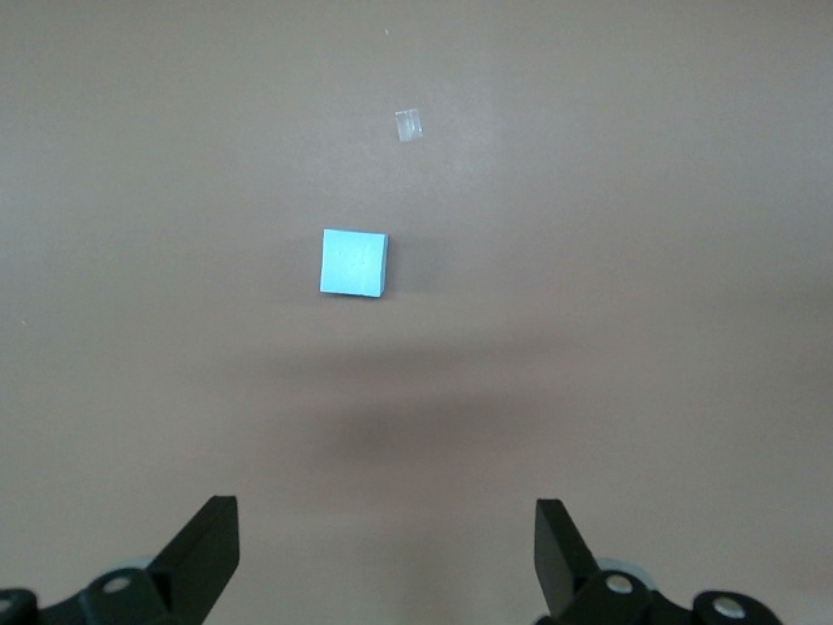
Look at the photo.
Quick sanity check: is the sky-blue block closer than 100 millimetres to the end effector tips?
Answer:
No.
